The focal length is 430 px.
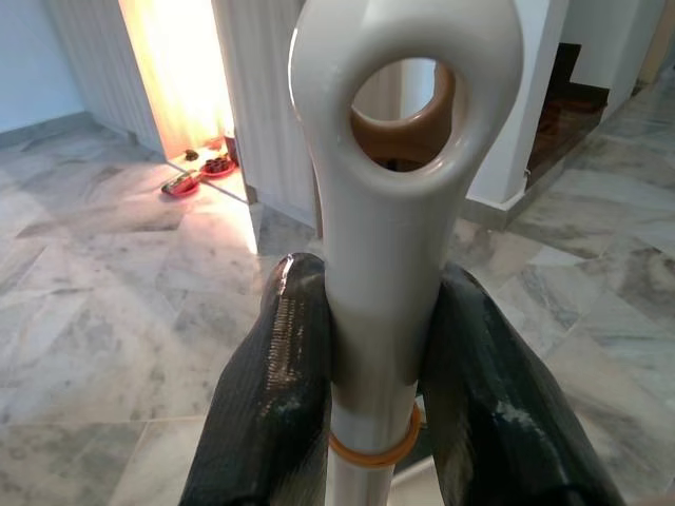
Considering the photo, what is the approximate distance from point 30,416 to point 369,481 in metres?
1.129

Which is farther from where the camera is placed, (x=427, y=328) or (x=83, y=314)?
(x=83, y=314)

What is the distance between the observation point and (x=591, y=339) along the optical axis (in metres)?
1.051

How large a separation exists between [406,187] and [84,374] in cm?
119.4

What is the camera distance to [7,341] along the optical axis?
1.127 metres

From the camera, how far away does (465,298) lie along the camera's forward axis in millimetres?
75

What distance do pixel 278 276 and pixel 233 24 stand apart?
52.98 inches

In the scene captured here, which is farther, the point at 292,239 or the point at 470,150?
the point at 292,239

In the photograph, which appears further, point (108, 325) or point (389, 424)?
point (108, 325)

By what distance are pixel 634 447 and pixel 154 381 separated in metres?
1.030

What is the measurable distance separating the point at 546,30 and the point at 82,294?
147.4 centimetres

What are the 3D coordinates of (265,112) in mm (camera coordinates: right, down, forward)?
(-236, -430, 1314)

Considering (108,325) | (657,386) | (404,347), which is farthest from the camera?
(108,325)

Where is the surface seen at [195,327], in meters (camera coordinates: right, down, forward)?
(-0.387, 0.198, 1.135)

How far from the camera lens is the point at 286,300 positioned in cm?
7.4

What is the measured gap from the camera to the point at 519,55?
5.9 cm

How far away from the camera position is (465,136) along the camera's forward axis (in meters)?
0.061

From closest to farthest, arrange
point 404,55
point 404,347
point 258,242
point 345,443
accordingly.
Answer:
point 404,55 → point 404,347 → point 345,443 → point 258,242

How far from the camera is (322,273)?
0.267 ft

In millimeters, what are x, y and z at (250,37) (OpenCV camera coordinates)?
(-257, -602, 1198)

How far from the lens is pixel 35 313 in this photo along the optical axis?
3.947 ft

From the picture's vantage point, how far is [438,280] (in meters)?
0.074
